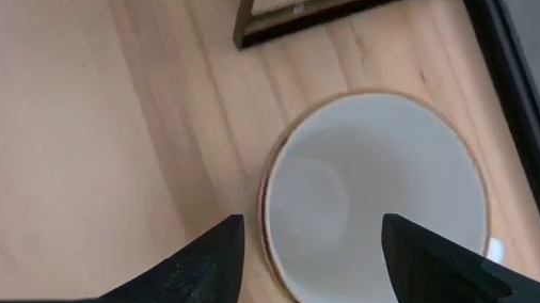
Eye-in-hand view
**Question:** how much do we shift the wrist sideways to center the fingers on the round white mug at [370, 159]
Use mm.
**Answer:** Looks like 22 mm to the right.

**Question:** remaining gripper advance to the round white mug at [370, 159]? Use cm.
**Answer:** Roughly 2.9 cm.

